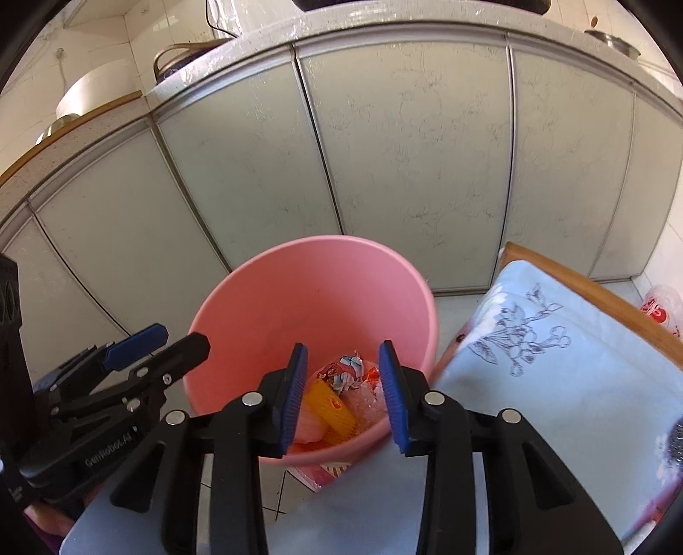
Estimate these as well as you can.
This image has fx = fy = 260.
[INFO] greater camera distance (point (190, 169), point (345, 241)): point (190, 169)
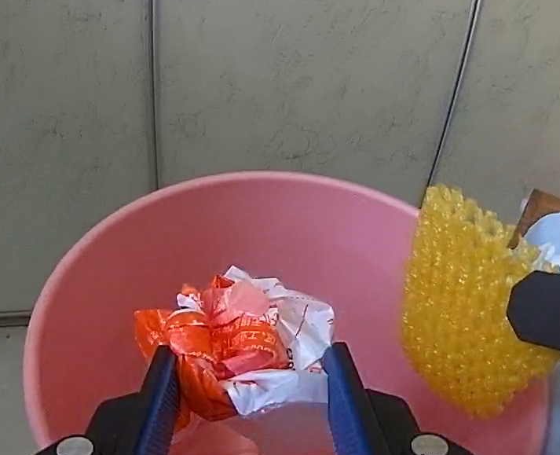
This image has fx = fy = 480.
[INFO] greater camera distance (point (276, 0), point (59, 424)): point (276, 0)
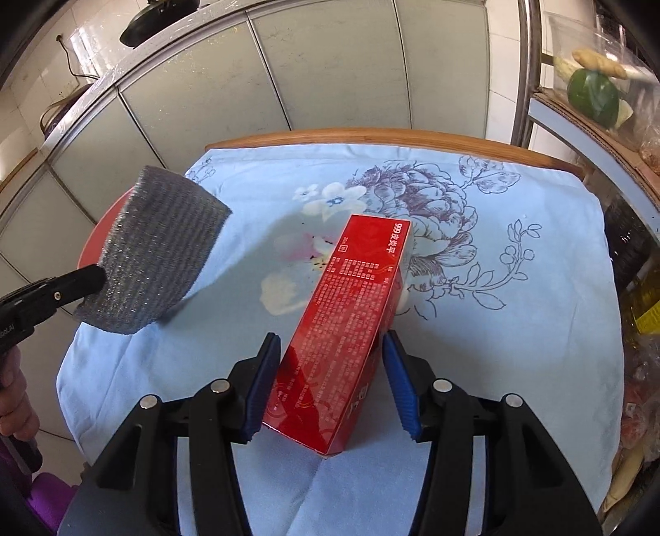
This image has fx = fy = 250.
[INFO] greater camera distance (point (431, 168), point (221, 371)): point (431, 168)
